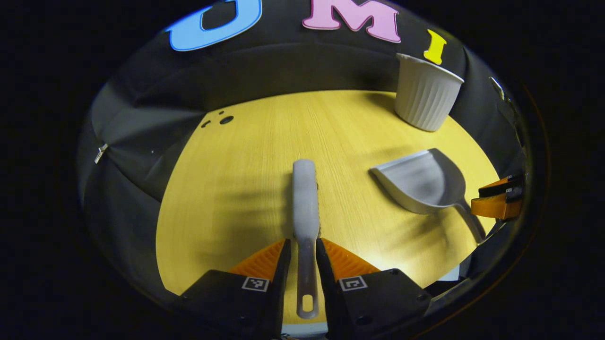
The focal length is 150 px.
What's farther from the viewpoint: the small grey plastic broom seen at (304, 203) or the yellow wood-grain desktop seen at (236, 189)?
The yellow wood-grain desktop

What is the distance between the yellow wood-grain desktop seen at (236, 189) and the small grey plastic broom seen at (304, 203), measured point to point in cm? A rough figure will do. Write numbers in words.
Seventeen centimetres

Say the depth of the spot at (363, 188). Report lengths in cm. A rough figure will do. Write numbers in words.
Twenty-six centimetres

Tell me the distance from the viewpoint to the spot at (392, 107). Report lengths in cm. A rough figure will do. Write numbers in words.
Forty-five centimetres

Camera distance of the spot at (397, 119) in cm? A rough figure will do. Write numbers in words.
Forty centimetres

